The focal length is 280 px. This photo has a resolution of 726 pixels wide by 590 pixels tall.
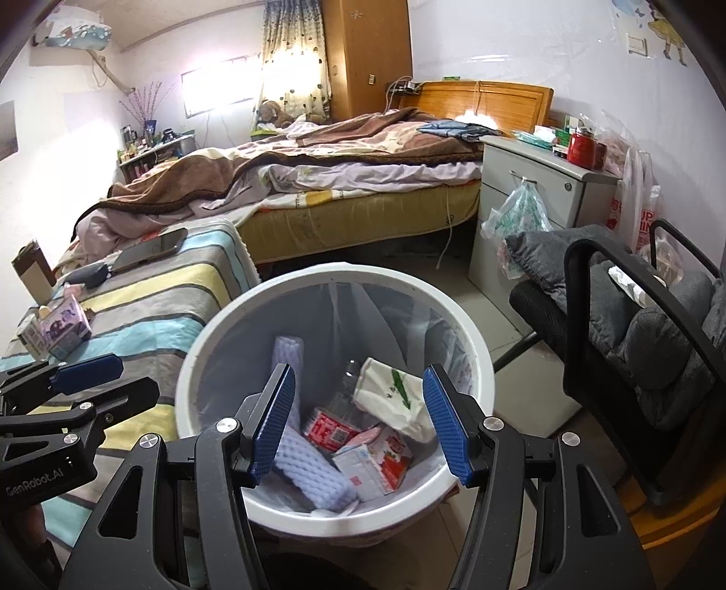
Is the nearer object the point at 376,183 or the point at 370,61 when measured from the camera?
the point at 376,183

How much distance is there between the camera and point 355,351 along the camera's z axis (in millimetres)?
312

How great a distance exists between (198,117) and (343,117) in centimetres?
150.1

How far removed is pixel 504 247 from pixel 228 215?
81.8 centimetres

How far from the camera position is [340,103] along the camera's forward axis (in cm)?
198.8

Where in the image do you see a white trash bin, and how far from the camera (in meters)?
(218, 327), 0.231 meters

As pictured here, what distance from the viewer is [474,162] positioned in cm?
83.0

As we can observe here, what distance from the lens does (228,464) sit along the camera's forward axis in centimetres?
6.0

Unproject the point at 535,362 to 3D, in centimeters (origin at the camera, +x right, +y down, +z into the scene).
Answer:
(56.7, 19.4, 73.3)

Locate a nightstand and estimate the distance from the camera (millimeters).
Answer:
[558,203], 538 millimeters

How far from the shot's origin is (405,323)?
0.277 m

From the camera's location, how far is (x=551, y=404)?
616mm

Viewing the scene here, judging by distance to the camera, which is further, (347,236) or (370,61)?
(370,61)

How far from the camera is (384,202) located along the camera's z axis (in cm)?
82.0

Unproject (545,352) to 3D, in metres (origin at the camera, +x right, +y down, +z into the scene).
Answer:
(0.627, 0.168, 0.755)

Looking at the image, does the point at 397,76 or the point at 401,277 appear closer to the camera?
the point at 401,277

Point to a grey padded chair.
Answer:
(635, 327)

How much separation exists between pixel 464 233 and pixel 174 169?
112.3 centimetres

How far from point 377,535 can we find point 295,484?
3.99 inches

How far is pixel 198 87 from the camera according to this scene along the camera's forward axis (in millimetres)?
1822
